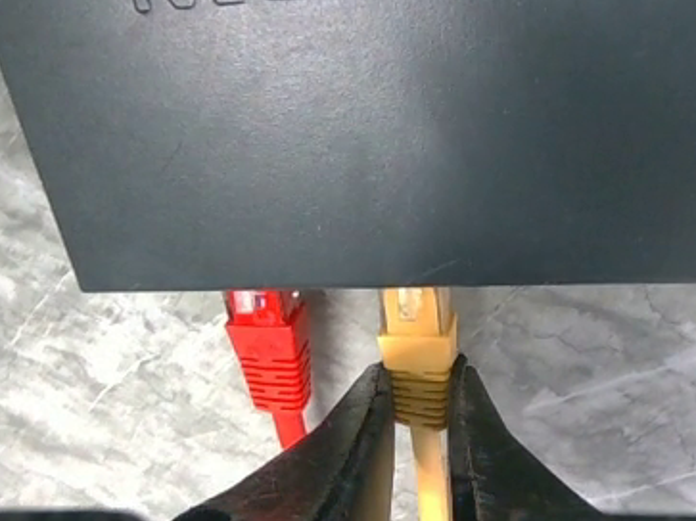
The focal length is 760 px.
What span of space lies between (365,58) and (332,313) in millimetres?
66

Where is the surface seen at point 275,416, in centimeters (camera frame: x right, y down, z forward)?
(-1.5, 3.2, 15.7)

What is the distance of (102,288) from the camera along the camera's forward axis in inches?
5.23

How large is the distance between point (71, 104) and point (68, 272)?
62 millimetres

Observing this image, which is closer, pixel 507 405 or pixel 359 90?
pixel 359 90

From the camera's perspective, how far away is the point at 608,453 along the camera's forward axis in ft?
0.508

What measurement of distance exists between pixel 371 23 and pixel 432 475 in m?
0.092

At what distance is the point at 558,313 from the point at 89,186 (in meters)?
0.085

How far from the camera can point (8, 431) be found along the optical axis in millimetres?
200

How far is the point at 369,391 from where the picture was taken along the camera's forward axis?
12.4 cm

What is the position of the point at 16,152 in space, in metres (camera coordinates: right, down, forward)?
(-0.065, -0.021, 0.159)

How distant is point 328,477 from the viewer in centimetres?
8.8

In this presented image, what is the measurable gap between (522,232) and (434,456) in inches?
2.40

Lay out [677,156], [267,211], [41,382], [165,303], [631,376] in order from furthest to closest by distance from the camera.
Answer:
1. [41,382]
2. [165,303]
3. [631,376]
4. [267,211]
5. [677,156]

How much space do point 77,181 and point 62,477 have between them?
0.363 feet

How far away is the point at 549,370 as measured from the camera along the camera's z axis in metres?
0.149

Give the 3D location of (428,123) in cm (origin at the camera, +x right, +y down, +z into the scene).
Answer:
(1.1, -1.9, 10.4)

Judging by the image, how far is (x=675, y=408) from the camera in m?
0.145

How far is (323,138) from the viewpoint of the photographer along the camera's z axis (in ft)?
0.359

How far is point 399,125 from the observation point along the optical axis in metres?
0.106

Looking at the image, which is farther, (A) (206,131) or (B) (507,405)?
(B) (507,405)

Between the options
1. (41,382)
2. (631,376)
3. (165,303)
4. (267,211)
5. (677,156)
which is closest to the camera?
(677,156)

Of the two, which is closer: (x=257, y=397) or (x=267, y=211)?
(x=267, y=211)
